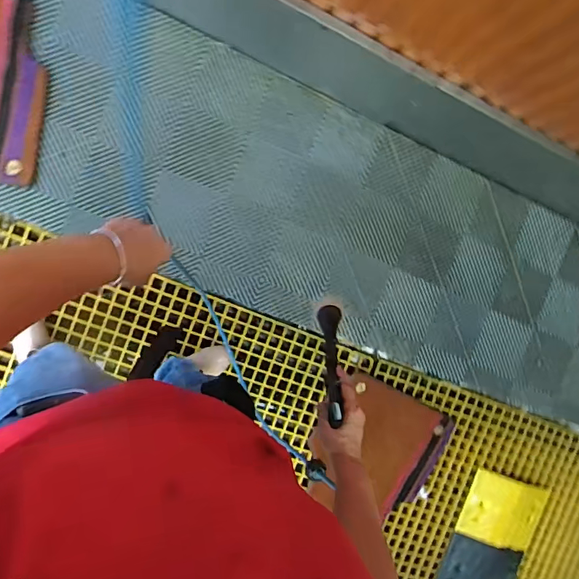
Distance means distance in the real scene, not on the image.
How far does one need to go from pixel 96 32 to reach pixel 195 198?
1.681 ft

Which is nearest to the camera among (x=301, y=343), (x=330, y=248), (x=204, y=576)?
(x=204, y=576)

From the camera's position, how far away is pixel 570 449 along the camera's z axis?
6.085 feet

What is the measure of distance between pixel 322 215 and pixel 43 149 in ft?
2.748

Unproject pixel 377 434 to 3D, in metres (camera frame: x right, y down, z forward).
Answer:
(0.323, 0.536, 1.645)

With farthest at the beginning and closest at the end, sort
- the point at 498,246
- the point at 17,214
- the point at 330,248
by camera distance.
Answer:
1. the point at 498,246
2. the point at 330,248
3. the point at 17,214

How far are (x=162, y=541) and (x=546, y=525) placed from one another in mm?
2210

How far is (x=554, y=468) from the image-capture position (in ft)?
6.071

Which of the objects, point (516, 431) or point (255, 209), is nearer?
point (255, 209)

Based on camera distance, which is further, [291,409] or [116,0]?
[116,0]

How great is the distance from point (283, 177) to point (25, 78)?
761 millimetres

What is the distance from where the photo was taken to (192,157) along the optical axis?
1.330 m

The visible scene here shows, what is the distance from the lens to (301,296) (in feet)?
4.770

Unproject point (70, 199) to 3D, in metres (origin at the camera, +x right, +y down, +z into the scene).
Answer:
(-0.625, -0.256, 1.252)

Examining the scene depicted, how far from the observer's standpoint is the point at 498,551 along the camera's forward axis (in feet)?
5.813

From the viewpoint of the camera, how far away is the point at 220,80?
133.4cm

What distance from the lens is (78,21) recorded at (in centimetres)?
122.6

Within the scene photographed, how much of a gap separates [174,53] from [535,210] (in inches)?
51.60

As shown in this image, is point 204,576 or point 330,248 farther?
point 330,248

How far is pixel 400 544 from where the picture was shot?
1616mm

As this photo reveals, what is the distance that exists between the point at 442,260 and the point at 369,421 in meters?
0.632

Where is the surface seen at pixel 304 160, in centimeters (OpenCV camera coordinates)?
(4.4, -40.2, 142.9)

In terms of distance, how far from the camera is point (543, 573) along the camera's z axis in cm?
193.9
